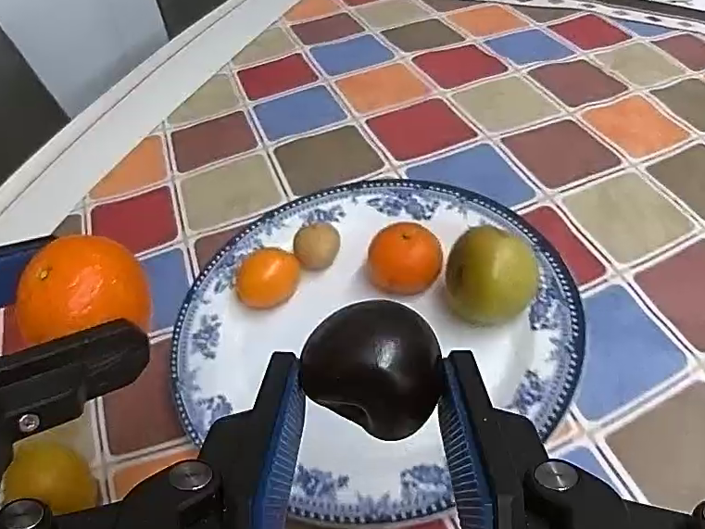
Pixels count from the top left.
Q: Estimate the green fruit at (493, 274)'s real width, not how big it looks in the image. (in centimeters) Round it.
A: 5 centimeters
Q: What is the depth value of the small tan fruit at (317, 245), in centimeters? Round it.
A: 32 centimeters
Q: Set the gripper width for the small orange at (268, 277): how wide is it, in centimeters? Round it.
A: 4 centimeters
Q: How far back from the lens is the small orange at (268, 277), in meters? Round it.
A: 0.31 meters
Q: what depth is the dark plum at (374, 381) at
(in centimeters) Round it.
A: 11 centimeters
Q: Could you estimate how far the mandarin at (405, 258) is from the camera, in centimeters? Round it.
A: 30 centimeters
